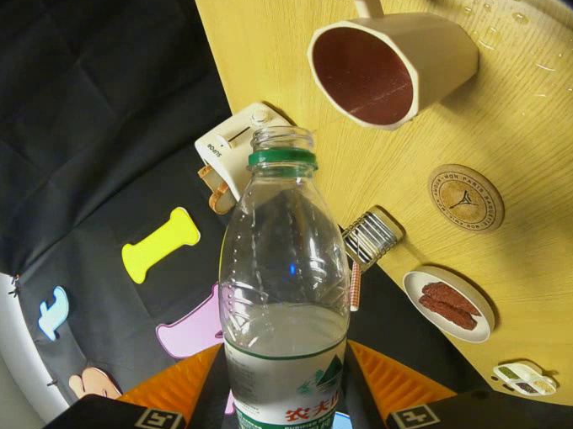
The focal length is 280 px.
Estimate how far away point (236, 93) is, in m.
0.53
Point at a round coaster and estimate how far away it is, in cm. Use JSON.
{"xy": [468, 199], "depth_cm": 24.7}
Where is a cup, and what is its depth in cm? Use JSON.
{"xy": [419, 45], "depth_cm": 9.0}
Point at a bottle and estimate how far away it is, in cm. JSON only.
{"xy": [284, 272], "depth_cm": 10.2}
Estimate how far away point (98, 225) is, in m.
0.82
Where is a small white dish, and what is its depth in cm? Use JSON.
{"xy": [426, 275], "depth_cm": 39.2}
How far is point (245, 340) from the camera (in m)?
0.10
